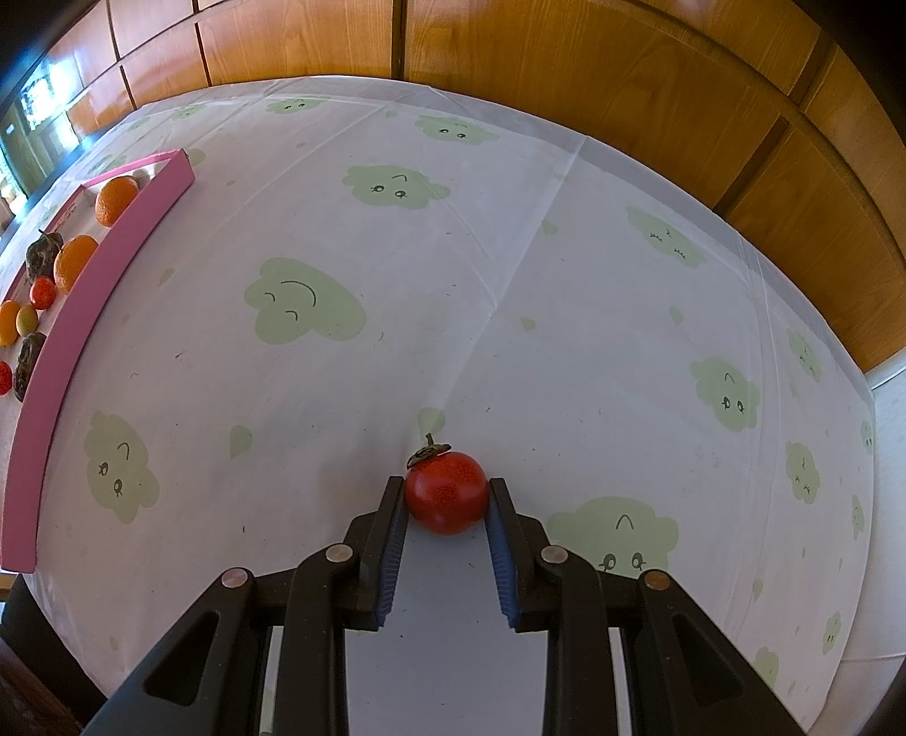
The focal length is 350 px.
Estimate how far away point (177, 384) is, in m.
0.124
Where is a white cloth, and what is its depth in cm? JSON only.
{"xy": [510, 272], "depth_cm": 16.2}
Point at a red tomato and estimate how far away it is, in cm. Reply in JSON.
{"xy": [446, 493], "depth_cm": 10.4}
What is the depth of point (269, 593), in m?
0.066
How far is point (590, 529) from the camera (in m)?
0.123
